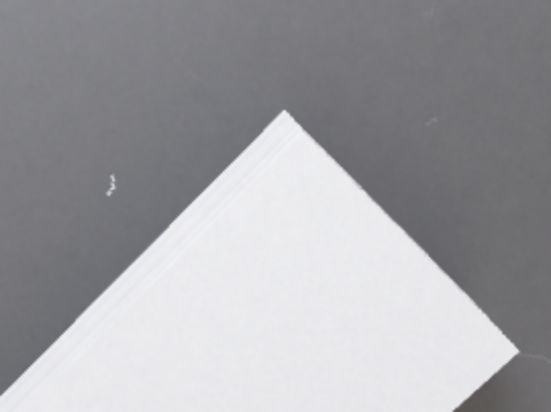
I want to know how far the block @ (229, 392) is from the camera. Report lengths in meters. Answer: 0.18 m
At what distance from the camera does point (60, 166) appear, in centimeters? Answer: 20 cm
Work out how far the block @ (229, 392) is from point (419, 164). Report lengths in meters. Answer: 0.06 m
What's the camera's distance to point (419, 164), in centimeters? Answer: 20 cm
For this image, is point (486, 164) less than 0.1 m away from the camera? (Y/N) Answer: N
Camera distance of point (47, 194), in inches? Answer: 8 in
